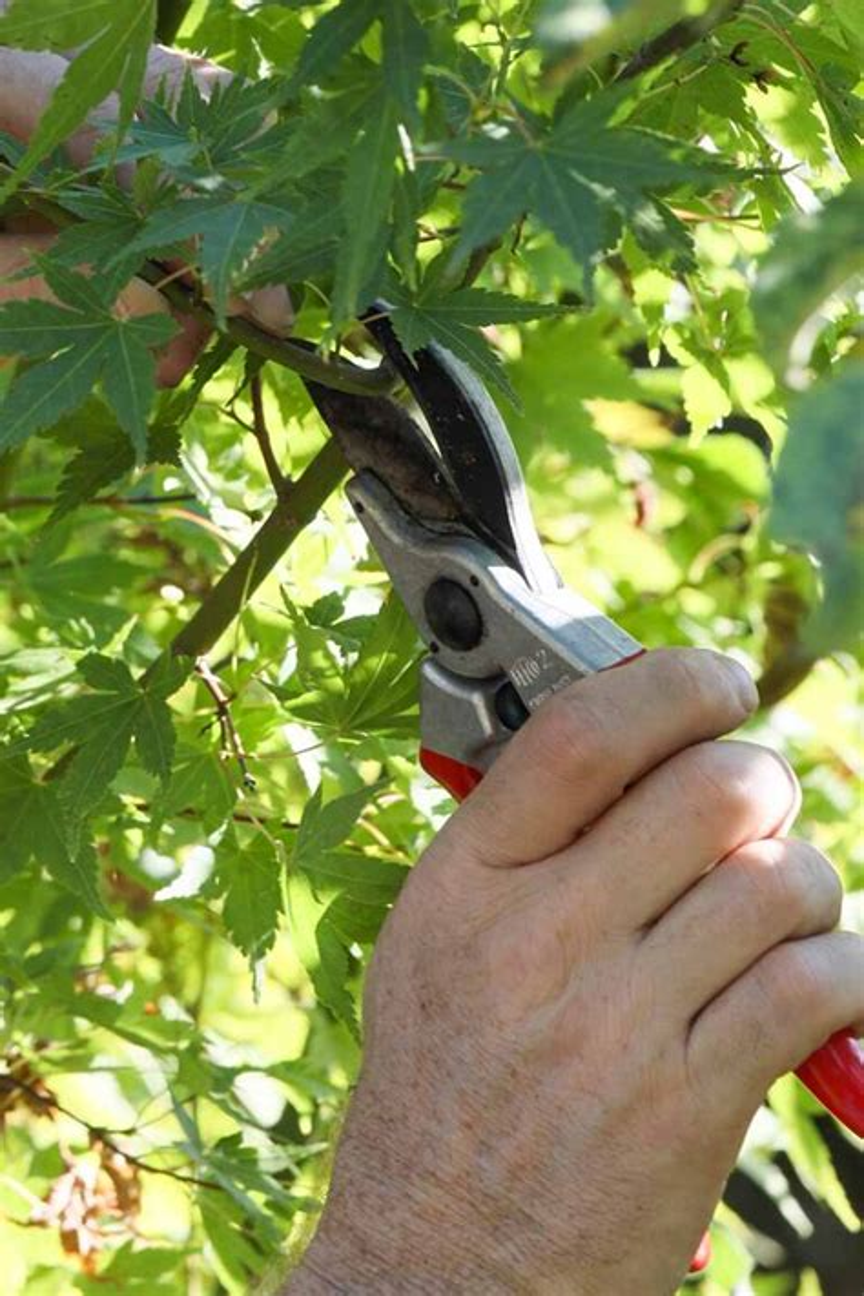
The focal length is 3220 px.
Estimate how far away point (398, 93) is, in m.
0.540
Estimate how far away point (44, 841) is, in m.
0.792
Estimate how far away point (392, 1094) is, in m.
0.710
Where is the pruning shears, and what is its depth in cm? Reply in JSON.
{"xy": [491, 595], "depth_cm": 69.6}
